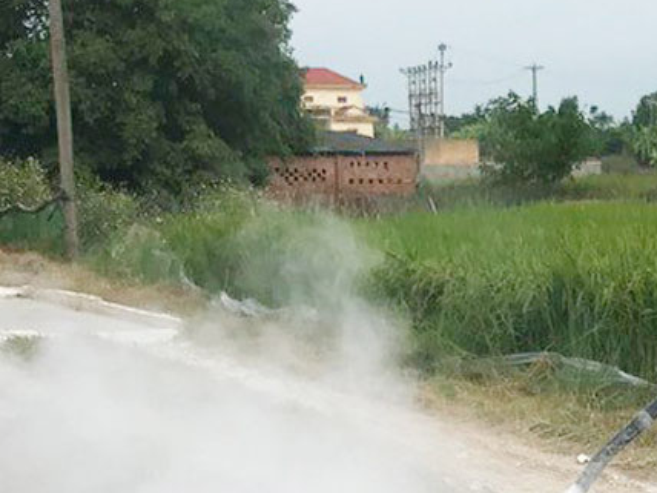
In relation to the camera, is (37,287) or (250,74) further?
(250,74)

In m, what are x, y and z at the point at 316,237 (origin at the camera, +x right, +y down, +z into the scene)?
(-0.09, -0.08, 10.70)

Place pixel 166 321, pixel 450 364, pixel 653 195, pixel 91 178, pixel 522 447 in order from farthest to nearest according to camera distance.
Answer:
1. pixel 91 178
2. pixel 653 195
3. pixel 166 321
4. pixel 450 364
5. pixel 522 447

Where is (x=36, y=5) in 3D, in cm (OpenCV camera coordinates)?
(-553, -459, 2403)

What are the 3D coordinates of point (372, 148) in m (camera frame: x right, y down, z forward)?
(1.14, -2.53, 31.37)

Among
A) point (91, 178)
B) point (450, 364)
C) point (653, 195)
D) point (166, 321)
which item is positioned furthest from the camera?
point (91, 178)

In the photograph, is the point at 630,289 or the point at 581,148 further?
the point at 581,148

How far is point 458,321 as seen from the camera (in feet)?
26.6

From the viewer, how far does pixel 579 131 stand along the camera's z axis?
24.4 metres

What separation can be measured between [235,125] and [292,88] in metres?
2.59

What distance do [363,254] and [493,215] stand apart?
260cm

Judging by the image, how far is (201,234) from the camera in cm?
1232

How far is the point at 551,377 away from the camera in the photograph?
718 centimetres

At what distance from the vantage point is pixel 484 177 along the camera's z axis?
25.8 m

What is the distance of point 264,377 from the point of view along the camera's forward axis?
813 cm

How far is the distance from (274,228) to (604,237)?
3.91 m

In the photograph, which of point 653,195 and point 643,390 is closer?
point 643,390

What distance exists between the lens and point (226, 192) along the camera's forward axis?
1912 centimetres

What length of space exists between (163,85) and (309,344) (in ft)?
50.4

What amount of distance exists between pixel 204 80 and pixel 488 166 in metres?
6.45

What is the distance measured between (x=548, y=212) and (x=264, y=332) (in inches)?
145

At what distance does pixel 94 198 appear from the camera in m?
18.3

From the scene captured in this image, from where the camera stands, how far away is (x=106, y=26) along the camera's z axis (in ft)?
74.8
